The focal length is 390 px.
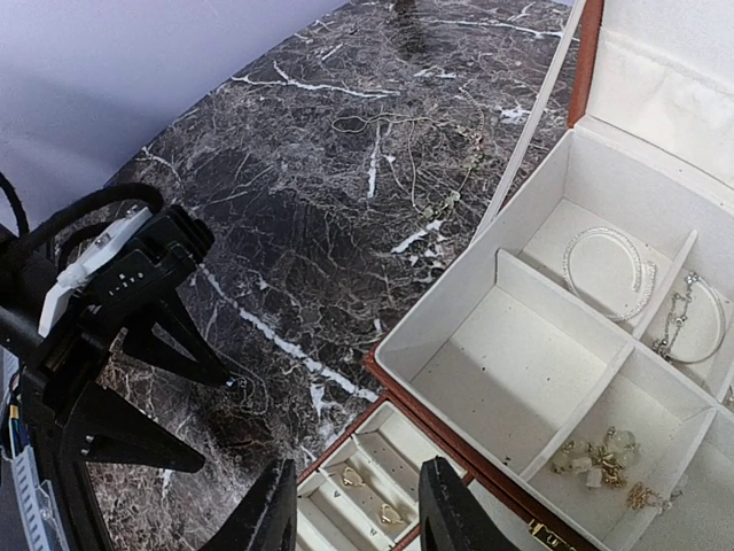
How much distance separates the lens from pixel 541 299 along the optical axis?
186 millimetres

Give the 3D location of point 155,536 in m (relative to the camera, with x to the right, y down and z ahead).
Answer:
(-0.136, 0.175, 0.201)

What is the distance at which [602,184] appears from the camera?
0.20m

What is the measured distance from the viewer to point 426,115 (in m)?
0.32

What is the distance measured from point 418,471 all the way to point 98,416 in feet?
0.51

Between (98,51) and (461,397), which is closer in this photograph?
(461,397)

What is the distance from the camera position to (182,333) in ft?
0.70

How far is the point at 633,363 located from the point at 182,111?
1.997 ft

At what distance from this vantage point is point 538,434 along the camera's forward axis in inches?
6.72

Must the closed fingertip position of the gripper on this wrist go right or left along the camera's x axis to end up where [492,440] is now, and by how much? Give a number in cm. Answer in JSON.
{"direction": "right", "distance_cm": 6.8}

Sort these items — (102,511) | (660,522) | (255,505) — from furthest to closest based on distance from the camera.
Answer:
(102,511) → (660,522) → (255,505)

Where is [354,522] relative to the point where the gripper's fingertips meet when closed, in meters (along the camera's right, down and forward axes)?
(-0.001, 0.076, 0.084)

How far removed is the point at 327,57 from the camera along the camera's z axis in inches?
17.05

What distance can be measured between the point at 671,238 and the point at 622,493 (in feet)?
0.47

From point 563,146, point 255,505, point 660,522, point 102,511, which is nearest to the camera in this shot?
point 255,505

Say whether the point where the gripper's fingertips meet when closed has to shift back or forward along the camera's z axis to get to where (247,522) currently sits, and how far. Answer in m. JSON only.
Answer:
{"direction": "back", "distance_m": 0.031}

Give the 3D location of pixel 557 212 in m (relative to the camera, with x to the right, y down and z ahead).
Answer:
(0.130, -0.041, 0.229)

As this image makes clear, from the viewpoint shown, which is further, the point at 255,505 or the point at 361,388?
the point at 361,388

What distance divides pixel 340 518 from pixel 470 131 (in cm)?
28.6

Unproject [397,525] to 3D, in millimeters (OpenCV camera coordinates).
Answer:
(20, 119, 163)

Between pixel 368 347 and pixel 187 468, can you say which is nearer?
pixel 187 468

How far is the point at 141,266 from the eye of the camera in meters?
0.13

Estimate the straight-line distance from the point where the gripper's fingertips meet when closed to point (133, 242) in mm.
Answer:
109

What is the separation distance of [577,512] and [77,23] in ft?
2.25

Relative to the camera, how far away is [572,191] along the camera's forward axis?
22.0 cm

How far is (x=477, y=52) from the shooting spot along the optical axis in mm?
350
